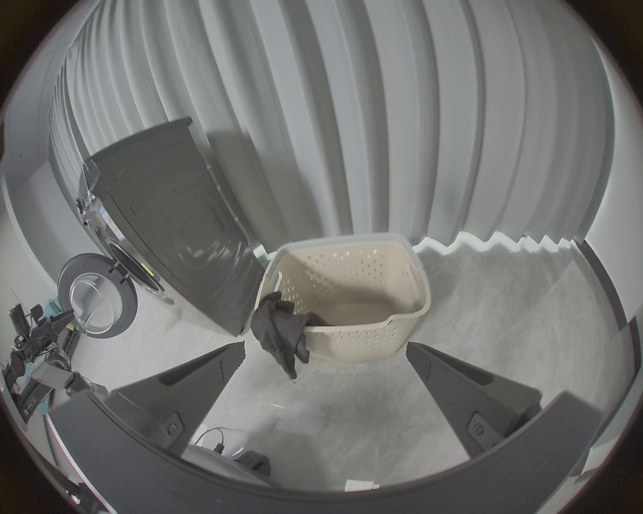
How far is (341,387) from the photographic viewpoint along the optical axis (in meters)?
0.49

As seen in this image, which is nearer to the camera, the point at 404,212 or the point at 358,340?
the point at 358,340

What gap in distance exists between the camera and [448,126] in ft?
1.54

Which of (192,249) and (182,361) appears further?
(182,361)

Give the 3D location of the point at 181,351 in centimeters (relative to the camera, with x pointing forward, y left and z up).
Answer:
(69.4, 74.8, -50.4)

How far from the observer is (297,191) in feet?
2.63

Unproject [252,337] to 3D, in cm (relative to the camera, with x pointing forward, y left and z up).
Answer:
(70.1, 30.9, -36.0)

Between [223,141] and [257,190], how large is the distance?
28.7cm

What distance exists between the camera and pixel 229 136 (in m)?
0.62

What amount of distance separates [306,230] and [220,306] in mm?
574

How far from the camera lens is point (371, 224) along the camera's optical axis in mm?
788

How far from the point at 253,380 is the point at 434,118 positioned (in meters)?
1.20

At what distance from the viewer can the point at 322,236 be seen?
971 millimetres

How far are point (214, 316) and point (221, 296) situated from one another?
8.4 centimetres

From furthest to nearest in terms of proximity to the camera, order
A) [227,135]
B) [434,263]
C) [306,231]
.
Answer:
[306,231] → [434,263] → [227,135]

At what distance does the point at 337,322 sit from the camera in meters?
0.68

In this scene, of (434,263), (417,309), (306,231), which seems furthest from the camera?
(306,231)

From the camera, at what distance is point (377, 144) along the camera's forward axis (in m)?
0.57

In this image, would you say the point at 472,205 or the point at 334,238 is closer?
the point at 334,238

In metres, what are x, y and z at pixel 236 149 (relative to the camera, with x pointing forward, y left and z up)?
(0.666, 0.388, 0.490)

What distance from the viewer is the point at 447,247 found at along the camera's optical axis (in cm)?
81.7

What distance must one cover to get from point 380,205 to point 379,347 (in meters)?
0.58

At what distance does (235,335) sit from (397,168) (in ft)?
3.26
